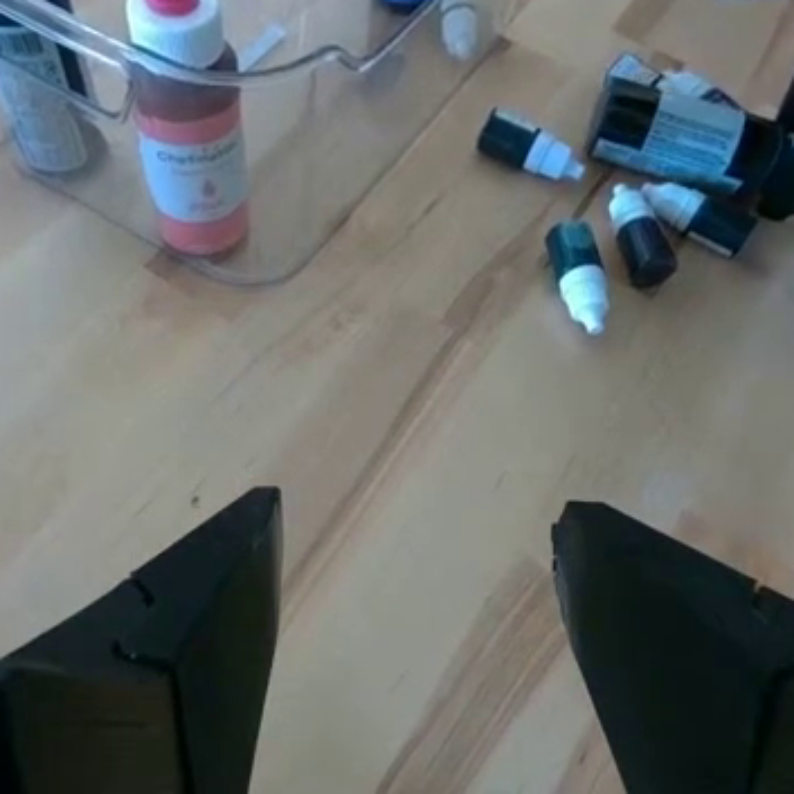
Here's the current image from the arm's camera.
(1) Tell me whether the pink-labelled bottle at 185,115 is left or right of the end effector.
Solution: left
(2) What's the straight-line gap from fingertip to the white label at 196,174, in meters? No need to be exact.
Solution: ~0.18 meters
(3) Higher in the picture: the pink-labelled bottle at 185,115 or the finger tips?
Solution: the pink-labelled bottle at 185,115
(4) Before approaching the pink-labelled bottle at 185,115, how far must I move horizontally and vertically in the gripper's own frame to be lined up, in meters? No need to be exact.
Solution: left by 0.06 meters; up by 0.06 meters
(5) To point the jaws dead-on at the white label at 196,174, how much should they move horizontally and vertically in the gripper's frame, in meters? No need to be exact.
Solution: left by 0.07 meters; up by 0.04 meters
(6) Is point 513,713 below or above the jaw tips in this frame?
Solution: below
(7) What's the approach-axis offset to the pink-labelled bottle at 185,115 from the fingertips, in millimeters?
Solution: ~144 millimeters
